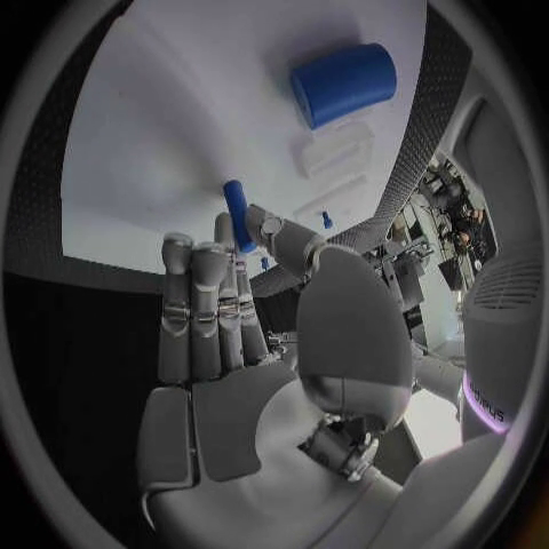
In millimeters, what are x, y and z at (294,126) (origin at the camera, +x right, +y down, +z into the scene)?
(19, -92, 98)

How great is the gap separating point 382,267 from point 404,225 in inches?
18.50

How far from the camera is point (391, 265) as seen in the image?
1.066 meters

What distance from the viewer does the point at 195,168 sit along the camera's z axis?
4.05 inches

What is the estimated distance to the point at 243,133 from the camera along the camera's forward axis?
0.093m

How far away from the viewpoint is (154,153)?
77 millimetres

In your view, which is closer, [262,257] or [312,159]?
[312,159]

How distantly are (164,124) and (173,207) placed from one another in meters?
0.072

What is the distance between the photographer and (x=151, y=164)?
0.081 metres

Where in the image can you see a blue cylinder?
[343, 84]

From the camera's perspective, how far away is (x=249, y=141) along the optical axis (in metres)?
0.100

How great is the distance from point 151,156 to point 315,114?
109 mm

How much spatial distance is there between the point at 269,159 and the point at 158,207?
109 millimetres

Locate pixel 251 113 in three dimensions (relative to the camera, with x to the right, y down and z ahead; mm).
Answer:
(-13, -87, 82)

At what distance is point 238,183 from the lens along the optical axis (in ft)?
0.384

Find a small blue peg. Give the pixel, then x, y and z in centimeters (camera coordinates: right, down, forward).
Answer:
(238,216), at (-2.4, -3.3, 10.8)

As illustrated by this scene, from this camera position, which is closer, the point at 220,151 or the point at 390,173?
the point at 220,151

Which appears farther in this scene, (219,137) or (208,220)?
(208,220)

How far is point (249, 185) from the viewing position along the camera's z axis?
0.141 m
